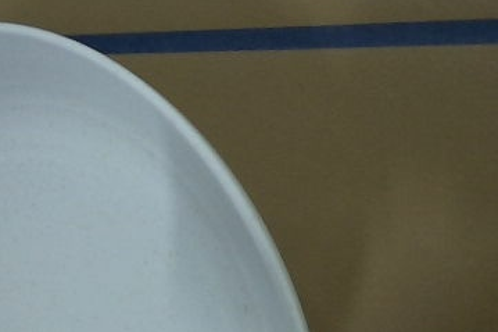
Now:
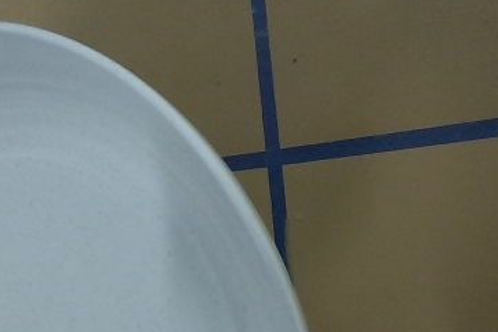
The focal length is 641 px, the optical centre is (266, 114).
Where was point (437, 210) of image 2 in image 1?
hidden
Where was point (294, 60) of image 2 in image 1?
out of view
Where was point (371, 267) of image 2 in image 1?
hidden
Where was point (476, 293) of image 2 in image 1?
hidden
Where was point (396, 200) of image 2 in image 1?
hidden
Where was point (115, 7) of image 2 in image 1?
out of view
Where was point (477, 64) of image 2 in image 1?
out of view
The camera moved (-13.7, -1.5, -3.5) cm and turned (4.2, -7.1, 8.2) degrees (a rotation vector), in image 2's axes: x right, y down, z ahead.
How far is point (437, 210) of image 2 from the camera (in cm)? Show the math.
In image 1: hidden, so can't triangulate
Estimated depth ~ 35.2 cm
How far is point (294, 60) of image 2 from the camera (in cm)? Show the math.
In image 1: out of view, so can't triangulate
Estimated depth ~ 39.6 cm
